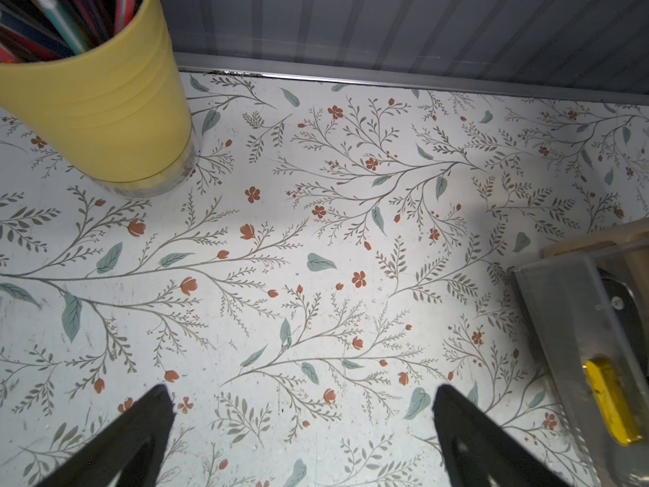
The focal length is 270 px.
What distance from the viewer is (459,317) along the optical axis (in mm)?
312

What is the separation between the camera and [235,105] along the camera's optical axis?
0.308 metres

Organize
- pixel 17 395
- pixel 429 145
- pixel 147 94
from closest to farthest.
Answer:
pixel 147 94 < pixel 17 395 < pixel 429 145

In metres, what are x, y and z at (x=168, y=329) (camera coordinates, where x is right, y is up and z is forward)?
(-0.142, -0.073, 0.237)

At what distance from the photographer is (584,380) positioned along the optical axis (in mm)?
261

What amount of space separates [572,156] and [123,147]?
0.546m

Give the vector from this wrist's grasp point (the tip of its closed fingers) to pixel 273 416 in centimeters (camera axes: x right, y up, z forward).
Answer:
(-3.8, -9.5, 14.7)

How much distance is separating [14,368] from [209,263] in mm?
170

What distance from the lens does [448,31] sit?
34.1 centimetres

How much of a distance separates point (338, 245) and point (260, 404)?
0.532ft

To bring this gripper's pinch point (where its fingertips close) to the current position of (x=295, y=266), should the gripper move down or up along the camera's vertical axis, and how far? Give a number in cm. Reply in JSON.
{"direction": "up", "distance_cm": 2.8}

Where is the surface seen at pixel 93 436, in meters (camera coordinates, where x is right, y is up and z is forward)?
(-0.187, -0.146, 0.205)

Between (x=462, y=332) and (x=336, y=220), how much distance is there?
177mm

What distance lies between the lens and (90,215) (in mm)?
243

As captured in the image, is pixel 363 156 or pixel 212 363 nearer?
pixel 212 363

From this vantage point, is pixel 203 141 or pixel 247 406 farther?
pixel 203 141

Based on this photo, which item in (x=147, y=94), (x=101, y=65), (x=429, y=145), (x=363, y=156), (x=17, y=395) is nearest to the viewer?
(x=101, y=65)

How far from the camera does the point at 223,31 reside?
299 mm

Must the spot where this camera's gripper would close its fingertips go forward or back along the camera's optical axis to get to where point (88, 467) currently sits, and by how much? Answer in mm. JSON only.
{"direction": "back", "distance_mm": 39}

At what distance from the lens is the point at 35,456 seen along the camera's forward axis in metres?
0.193

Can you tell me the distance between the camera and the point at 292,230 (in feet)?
0.948

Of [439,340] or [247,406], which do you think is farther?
[439,340]

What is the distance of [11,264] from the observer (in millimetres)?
217

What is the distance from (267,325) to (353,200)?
6.25 inches

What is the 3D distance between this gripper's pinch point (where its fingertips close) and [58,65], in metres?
0.173

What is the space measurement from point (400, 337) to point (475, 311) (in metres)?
0.095

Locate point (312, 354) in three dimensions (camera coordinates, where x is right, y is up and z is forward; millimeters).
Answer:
(-13, -100, 263)
